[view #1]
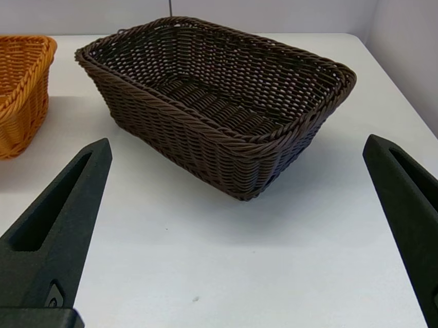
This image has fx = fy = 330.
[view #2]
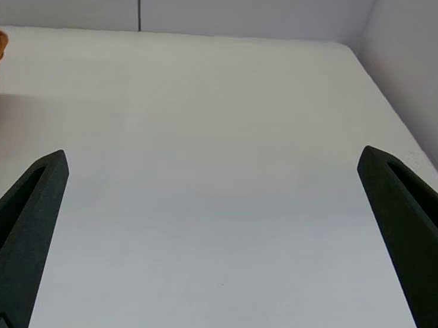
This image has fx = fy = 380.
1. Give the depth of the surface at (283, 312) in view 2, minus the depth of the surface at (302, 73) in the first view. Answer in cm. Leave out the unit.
-11.0
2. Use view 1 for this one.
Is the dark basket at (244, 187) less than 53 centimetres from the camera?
Yes
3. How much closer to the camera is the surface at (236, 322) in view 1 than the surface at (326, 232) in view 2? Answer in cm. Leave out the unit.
11.6
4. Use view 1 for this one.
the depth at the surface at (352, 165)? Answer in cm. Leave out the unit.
44.8
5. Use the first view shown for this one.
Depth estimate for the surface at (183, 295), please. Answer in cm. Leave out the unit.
31.1
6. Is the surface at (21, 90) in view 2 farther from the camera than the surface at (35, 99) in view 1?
Yes
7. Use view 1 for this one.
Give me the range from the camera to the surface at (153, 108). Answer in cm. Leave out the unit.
36.9
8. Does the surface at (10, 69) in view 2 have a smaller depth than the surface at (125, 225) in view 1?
No
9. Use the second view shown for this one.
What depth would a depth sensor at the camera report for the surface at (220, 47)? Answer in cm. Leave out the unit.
74.3
